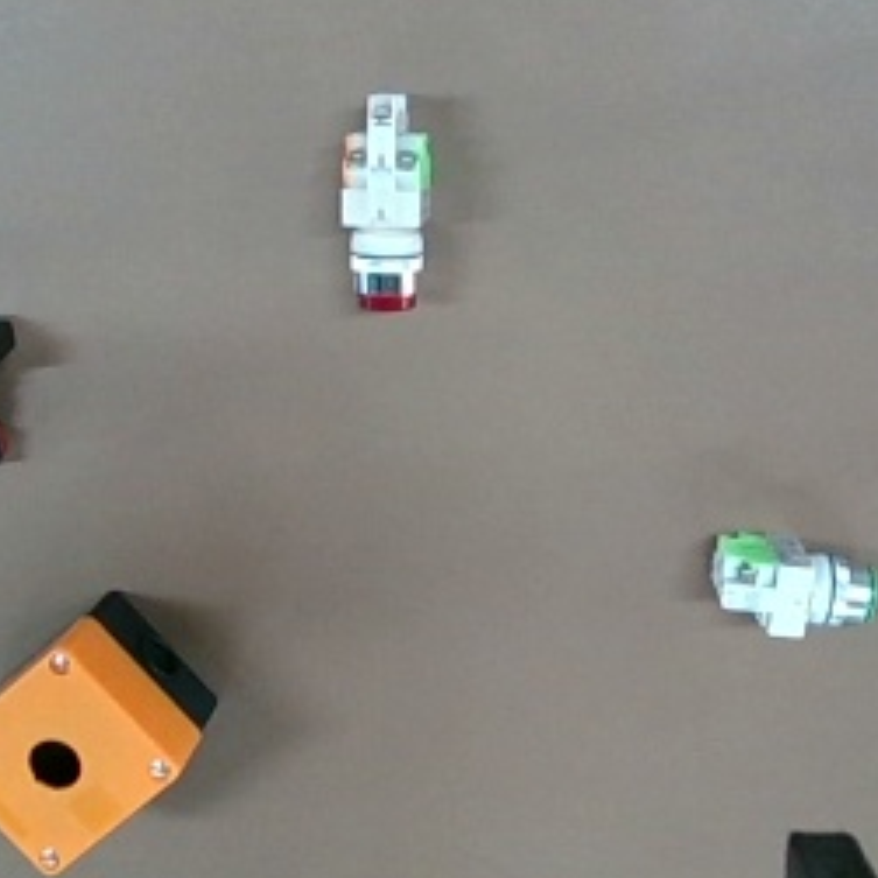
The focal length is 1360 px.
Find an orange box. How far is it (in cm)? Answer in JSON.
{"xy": [92, 729], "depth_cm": 53.8}
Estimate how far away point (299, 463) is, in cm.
57.3
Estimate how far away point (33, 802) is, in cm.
54.7
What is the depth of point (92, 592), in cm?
59.2
